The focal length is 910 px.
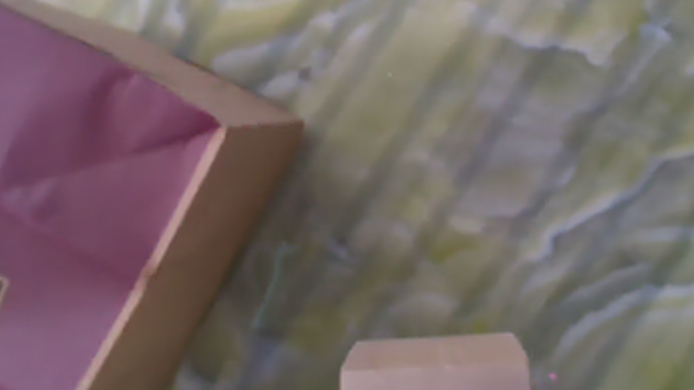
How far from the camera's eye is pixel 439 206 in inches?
18.72

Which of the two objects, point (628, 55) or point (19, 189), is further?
point (628, 55)

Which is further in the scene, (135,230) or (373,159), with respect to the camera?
(373,159)

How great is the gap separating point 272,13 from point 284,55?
0.022 metres

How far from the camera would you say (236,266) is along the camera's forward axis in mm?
480

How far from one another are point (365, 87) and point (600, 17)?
0.130 meters

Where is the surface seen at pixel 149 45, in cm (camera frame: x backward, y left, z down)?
(-43.1, 9.0, -6.9)

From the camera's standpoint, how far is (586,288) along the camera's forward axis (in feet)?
1.560

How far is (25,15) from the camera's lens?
263mm

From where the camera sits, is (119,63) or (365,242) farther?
(365,242)

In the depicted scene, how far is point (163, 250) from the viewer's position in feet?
0.858

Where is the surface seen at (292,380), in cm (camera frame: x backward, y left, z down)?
(-48.2, 2.8, 9.7)

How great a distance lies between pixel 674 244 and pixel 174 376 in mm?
272

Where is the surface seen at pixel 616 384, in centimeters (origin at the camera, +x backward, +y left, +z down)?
(-47.8, -14.5, 10.3)

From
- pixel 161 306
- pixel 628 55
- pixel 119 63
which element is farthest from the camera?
pixel 628 55

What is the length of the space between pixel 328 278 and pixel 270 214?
45 mm

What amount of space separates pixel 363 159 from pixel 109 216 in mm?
227

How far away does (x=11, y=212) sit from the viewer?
26.3cm

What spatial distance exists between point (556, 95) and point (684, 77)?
7.1 cm

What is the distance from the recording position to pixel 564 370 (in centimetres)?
47.8

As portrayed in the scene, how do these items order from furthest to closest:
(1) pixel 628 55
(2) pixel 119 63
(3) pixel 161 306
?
(1) pixel 628 55
(3) pixel 161 306
(2) pixel 119 63

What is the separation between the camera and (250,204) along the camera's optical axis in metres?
0.413

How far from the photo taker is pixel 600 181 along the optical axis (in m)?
0.473
